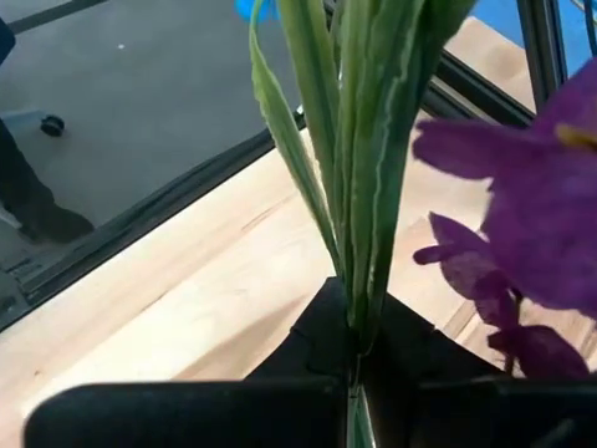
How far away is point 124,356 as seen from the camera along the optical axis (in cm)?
28.1

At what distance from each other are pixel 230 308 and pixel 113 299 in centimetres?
8.5

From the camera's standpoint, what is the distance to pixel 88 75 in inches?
60.20

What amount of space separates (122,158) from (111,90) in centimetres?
31.7

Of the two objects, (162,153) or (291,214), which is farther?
(162,153)

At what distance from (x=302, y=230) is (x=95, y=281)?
6.38 inches

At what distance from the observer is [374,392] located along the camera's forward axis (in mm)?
79

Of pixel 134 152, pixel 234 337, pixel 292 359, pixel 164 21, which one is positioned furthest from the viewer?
pixel 164 21

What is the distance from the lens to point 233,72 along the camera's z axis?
1588 mm

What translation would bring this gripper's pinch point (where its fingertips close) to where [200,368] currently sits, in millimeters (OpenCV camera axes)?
(-83, 81, 173)

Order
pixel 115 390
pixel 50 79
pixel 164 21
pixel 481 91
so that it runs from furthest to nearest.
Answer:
pixel 164 21 → pixel 50 79 → pixel 481 91 → pixel 115 390

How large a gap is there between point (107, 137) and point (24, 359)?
1.28m

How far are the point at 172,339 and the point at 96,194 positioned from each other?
1.17 meters

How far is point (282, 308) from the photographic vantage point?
30.6cm

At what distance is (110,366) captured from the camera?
10.93 inches

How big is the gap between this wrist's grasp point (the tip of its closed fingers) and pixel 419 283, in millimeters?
233

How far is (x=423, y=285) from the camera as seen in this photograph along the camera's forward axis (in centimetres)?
32.3

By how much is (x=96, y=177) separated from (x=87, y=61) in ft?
1.76

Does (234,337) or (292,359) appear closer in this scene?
(292,359)

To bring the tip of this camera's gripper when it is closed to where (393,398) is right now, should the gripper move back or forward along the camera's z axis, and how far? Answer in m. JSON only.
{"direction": "back", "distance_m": 0.041}

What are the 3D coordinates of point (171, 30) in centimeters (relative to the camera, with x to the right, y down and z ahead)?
(-52.1, -79.4, 167.6)

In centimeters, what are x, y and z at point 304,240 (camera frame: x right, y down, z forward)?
(0.5, 1.4, 33.4)

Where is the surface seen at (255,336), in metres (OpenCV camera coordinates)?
(-0.031, 0.082, 0.295)

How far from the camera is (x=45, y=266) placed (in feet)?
0.96

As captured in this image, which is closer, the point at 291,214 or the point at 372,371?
the point at 372,371

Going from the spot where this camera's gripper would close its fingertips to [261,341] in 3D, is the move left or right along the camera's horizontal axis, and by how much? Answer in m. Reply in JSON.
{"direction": "left", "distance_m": 0.042}

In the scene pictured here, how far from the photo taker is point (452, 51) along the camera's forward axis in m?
0.44
